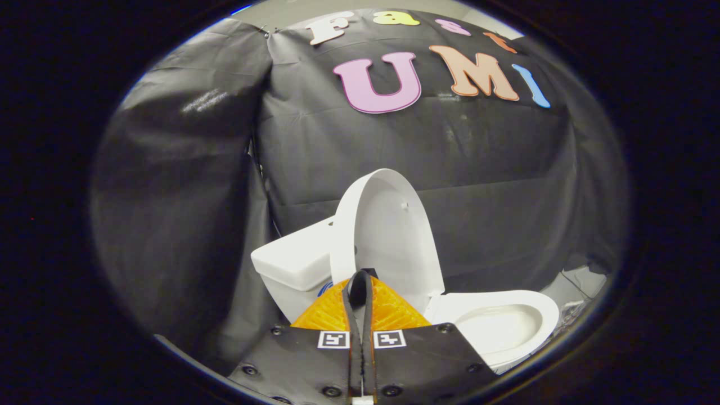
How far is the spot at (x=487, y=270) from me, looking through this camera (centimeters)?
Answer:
59.9cm.
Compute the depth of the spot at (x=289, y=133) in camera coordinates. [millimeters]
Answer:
587mm.
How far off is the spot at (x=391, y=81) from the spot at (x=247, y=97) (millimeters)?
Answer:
518mm.
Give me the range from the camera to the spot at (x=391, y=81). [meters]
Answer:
0.490m.
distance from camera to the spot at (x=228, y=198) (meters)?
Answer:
0.416m.
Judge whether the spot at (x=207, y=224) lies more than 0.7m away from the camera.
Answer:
No.
